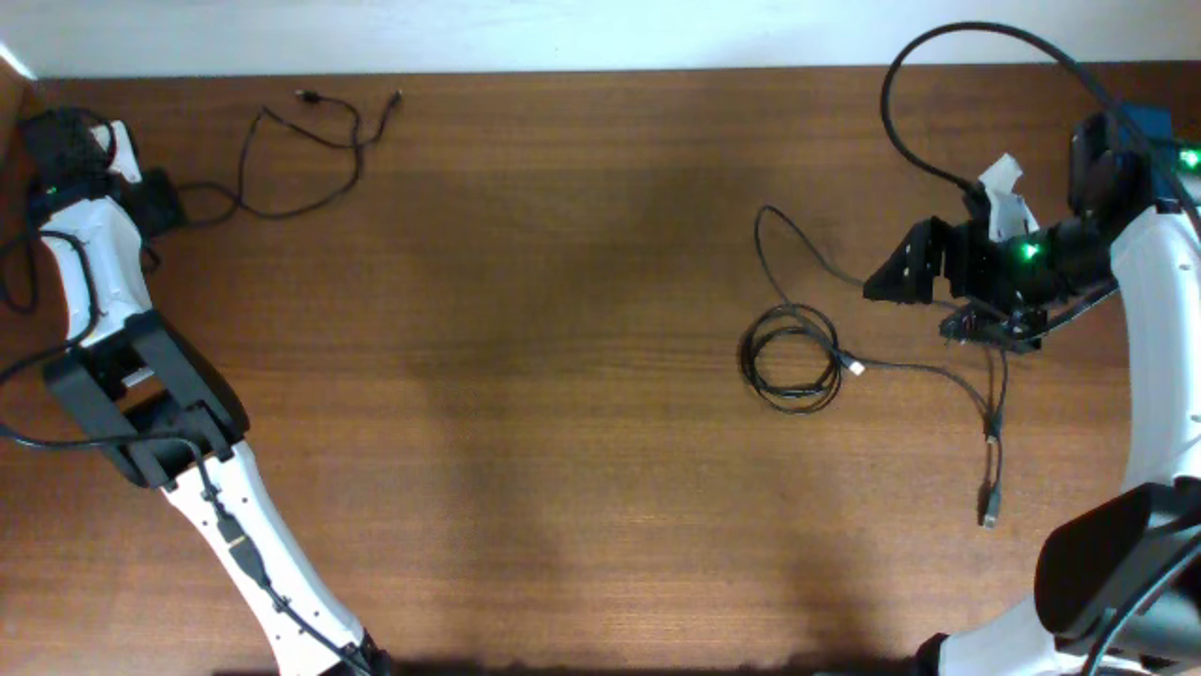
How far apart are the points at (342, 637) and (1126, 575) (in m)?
0.552
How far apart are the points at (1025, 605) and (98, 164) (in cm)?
83.1
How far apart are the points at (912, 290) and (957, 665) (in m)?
0.288
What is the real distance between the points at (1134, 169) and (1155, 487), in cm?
21.2
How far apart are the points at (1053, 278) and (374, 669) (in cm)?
60.0
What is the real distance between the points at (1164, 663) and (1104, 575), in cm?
9.0
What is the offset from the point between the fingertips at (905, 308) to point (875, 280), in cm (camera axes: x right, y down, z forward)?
-3.7, -2.3, -3.1
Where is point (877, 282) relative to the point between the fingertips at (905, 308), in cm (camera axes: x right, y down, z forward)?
-3.6, -2.1, -3.4
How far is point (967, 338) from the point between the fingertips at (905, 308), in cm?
5.8
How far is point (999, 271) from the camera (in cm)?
64.9
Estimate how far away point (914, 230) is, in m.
0.681
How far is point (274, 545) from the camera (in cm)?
68.1
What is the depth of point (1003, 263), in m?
0.647
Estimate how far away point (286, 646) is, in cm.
67.9
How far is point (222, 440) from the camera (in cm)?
66.7
